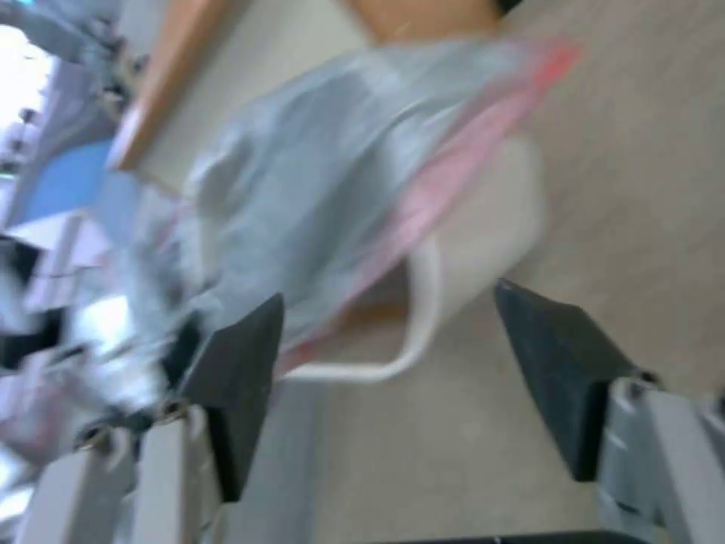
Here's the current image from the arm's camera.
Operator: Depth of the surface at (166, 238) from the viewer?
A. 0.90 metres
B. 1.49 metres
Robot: A
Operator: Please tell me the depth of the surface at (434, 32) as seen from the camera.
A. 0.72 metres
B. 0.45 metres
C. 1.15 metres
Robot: B
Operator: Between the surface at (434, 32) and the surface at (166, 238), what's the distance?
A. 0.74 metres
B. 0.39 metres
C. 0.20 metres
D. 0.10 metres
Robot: A
